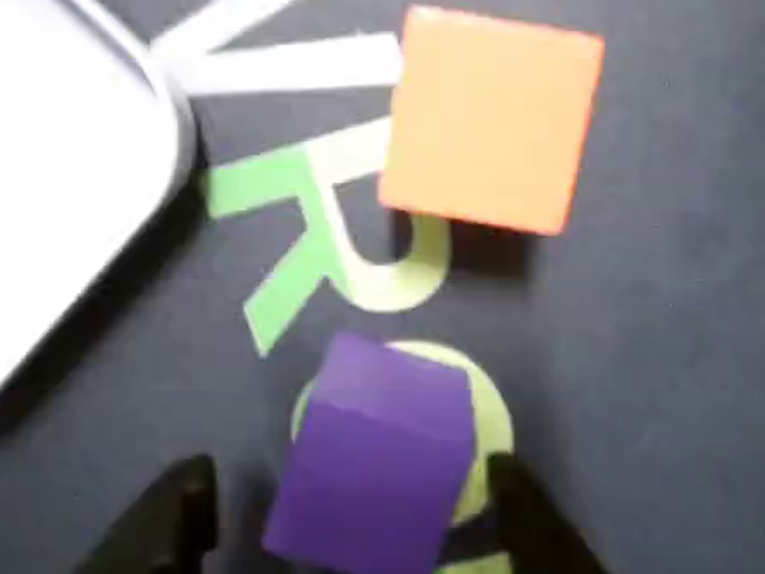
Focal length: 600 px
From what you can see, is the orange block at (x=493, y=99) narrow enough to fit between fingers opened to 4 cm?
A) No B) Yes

B

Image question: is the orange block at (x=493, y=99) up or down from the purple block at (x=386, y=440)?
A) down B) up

B

